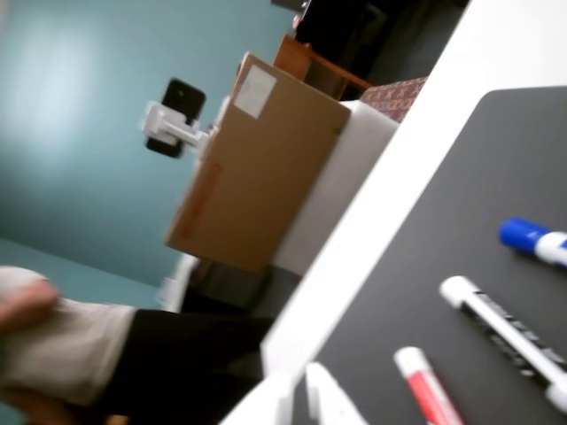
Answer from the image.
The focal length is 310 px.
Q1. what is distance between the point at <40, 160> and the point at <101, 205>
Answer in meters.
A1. about 0.477 m

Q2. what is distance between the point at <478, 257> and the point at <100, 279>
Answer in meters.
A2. about 2.708 m

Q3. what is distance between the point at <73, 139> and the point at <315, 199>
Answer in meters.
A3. about 2.136 m

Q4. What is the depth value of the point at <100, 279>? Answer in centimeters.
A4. about 238.9 cm

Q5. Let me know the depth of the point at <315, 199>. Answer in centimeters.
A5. about 58.8 cm

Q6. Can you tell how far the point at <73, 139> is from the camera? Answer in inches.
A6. about 81.5 in

